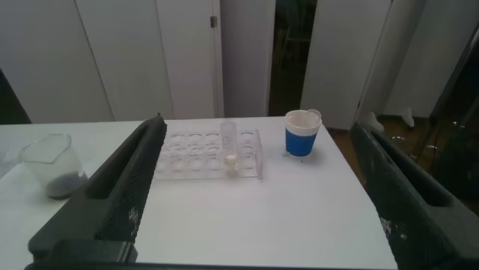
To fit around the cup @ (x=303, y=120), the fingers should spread 0.064m.
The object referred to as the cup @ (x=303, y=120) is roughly 0.102m long.
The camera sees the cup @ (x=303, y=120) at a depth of 0.542m.
